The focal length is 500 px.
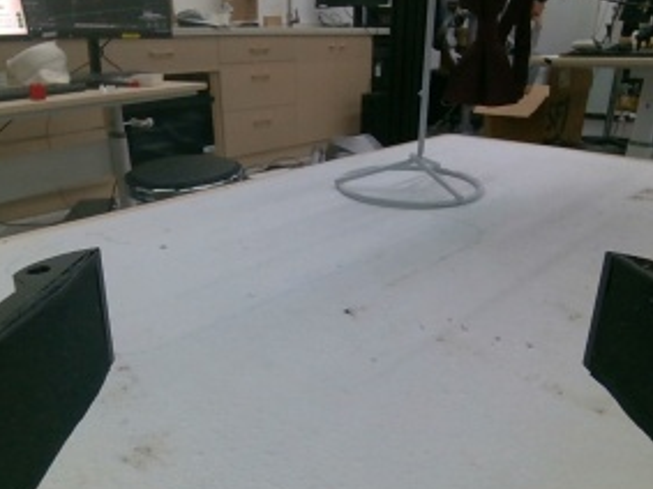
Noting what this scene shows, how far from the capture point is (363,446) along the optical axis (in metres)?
0.18

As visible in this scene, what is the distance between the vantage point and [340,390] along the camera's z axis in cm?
21.0

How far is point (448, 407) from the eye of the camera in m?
0.20

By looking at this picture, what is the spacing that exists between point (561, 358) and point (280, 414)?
13.1cm

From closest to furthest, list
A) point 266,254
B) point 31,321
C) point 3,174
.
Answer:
point 31,321 < point 266,254 < point 3,174

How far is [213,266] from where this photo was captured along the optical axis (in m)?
0.32

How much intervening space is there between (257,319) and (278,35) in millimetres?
2997

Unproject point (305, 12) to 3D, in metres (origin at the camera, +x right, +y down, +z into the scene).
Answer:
(-0.144, -1.571, 3.381)

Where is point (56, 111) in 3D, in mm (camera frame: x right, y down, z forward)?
(-726, -357, 1301)

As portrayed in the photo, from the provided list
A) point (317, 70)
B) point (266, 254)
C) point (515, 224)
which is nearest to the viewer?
point (266, 254)

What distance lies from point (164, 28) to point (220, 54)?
88.8 cm

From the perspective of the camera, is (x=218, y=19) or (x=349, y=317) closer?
(x=349, y=317)

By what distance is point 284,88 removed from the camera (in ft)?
10.21

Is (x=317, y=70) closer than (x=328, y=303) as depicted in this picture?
No

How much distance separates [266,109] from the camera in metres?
3.08

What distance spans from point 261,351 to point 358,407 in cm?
5.8

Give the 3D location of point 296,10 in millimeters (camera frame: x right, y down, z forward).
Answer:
(-204, -1568, 3338)

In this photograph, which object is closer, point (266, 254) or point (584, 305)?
point (584, 305)

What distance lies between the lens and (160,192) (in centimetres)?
122.1

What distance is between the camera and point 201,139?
9.450 feet

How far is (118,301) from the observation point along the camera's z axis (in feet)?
0.92

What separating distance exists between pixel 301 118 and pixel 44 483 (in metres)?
3.23

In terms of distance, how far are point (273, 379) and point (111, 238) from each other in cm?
21.4
